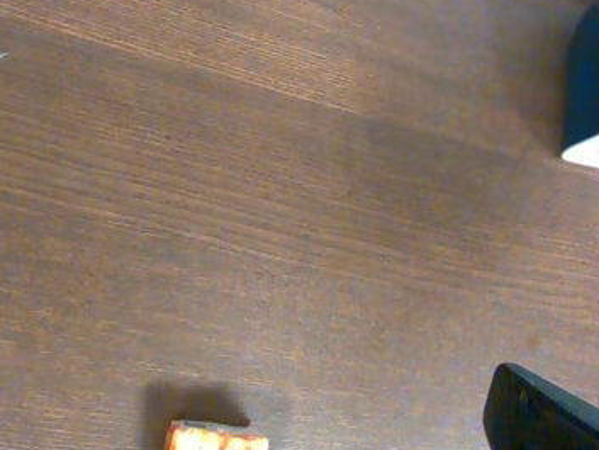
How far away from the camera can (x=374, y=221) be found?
1.203 ft

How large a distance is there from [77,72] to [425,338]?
0.274 meters

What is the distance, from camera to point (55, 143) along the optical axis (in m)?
0.295

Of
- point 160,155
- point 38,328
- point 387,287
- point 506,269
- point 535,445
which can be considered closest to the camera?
point 535,445

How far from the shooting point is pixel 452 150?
1.290 ft

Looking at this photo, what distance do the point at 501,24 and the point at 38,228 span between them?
1.144 feet

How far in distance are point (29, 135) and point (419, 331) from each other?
27.0 centimetres

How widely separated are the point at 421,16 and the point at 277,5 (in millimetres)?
106

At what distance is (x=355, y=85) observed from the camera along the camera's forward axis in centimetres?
36.9

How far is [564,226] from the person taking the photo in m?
0.424

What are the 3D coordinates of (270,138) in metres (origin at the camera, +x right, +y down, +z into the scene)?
(-0.019, -0.054, 0.344)

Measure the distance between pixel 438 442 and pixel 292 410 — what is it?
0.337ft

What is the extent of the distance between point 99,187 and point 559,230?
1.052ft

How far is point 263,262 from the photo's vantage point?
13.26 inches

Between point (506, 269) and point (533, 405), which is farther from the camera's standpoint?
point (506, 269)

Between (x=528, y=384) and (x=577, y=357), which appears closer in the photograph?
(x=528, y=384)

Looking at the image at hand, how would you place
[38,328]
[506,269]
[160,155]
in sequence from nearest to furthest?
1. [38,328]
2. [160,155]
3. [506,269]

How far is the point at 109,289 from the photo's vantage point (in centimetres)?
30.1

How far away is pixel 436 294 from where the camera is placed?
1.248 feet

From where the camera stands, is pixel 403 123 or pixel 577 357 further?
pixel 577 357

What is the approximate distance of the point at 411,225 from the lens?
37.7cm

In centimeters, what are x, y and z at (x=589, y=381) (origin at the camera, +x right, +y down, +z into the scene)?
(20.0, 10.9, 42.1)

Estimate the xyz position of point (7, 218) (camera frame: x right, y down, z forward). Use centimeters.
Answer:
(-16.0, -0.3, 28.3)
